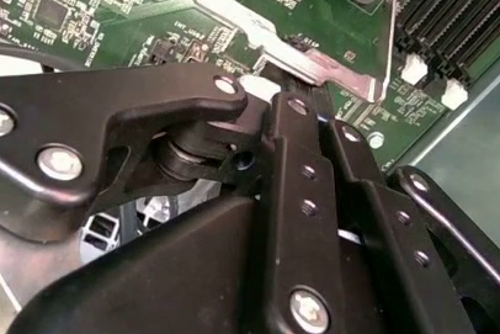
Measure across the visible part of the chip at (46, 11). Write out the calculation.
True size ≈ 1.2 cm
Edge pixels: (36, 6), (64, 20)
Size in the image = sqrt((64 - 36)^2 + (20 - 6)^2) = 31 px
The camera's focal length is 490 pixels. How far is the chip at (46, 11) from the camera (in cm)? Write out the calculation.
Depth = focal length * true size / size in the image = 490 * 1.2 / 31 = 19.0 cm
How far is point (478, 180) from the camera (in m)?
0.180
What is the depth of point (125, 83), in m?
0.096
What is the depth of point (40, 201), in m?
0.065
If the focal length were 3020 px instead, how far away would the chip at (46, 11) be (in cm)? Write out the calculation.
Depth = focal length * true size / size in the image = 3020 * 1.2 / 31 = 116.9 cm
